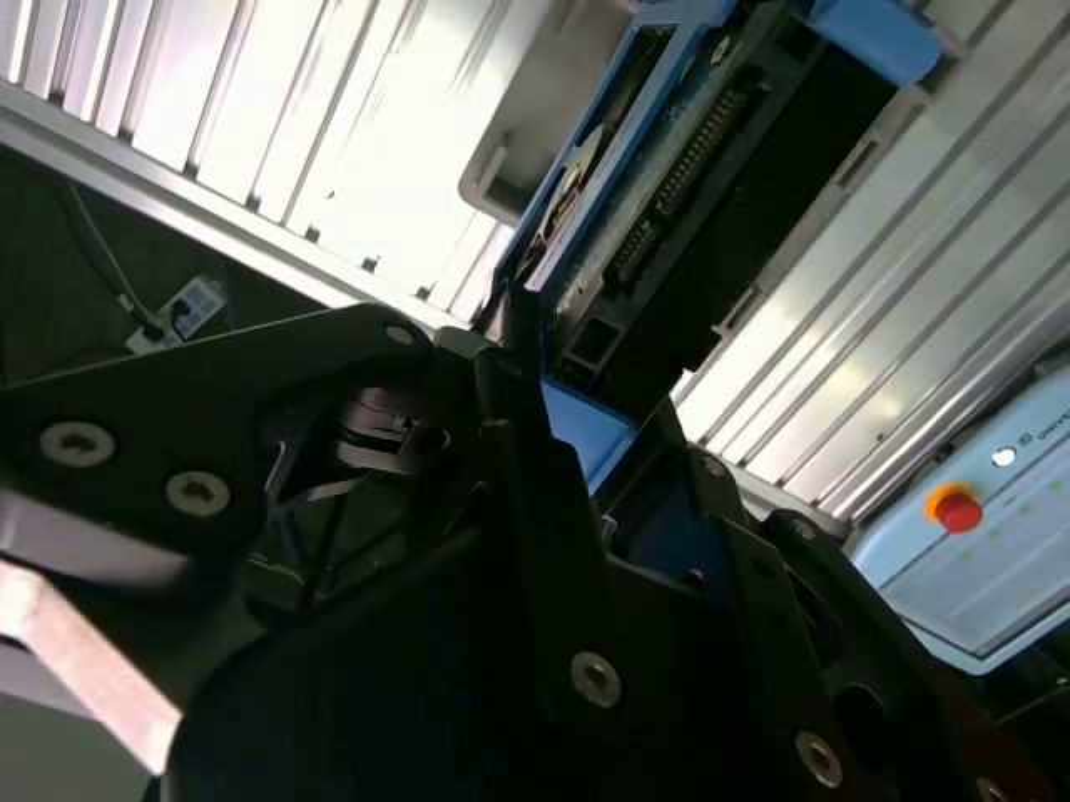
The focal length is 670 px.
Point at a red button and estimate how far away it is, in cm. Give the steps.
Pixel: (960, 513)
Opposite edges: (944, 498), (974, 527)
Apparent span = √((974 - 944)² + (527 - 498)²) = 42 px
Physical span ≈ 3.0 cm
Distance = focal length · physical span / apparent span = 670 · 3.0 / 42 = 47.9 cm
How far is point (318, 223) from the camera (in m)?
0.43
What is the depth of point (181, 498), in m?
0.07
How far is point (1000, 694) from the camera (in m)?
1.84
